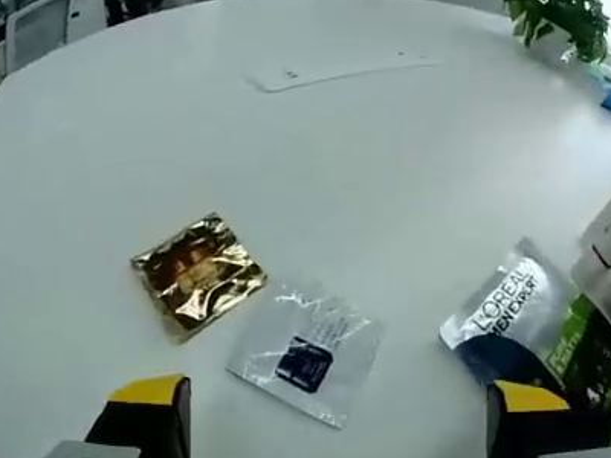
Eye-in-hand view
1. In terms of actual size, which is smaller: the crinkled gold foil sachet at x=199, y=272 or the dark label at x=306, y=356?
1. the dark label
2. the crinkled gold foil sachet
1.
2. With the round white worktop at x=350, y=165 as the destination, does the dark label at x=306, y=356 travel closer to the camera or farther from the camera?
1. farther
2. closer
1.
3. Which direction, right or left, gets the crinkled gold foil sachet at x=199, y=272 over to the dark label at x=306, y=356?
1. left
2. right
2.
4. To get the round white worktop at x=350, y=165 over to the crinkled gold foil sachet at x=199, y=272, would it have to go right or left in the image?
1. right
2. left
2.
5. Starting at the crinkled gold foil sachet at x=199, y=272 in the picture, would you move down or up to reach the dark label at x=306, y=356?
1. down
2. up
1.
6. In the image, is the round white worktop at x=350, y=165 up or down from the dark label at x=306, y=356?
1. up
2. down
1.
